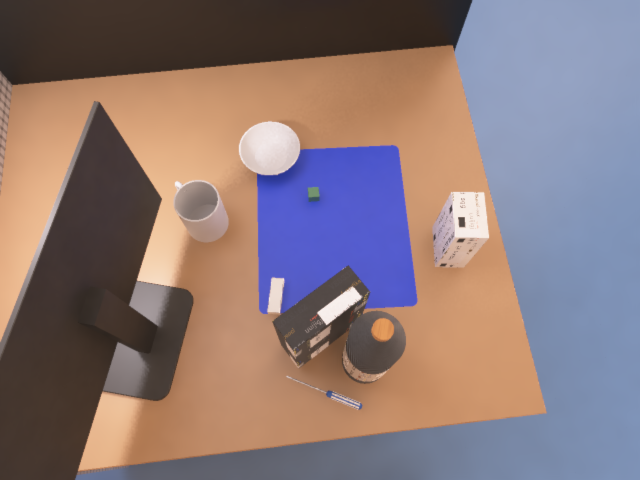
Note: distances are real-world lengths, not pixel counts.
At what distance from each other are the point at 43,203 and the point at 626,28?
2514 millimetres

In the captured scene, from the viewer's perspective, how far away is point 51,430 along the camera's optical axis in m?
0.74

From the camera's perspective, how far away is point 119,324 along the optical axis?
84.5cm

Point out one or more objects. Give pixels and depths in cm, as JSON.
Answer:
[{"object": "bottle", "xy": [373, 346], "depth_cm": 75.3}, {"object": "screwdriver", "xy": [335, 396], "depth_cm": 98.0}]

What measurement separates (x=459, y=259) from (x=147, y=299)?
62.6 cm

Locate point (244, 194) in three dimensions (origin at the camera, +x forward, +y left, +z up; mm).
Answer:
(1142, 164, 99)

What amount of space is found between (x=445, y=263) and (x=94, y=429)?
2.434 ft

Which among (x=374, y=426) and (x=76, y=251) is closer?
(x=76, y=251)

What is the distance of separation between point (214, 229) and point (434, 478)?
1.19 metres

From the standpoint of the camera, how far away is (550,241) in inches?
79.33

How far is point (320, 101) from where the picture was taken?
1.23 m

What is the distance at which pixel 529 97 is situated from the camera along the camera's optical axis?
2249 millimetres

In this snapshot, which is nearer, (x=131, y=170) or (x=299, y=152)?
(x=131, y=170)

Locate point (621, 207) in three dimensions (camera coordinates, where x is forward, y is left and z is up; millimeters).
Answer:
(2067, -1189, 128)

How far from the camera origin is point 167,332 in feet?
3.36

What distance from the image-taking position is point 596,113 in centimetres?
222.2

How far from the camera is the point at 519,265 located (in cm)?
198.0

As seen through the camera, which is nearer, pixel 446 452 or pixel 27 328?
pixel 27 328
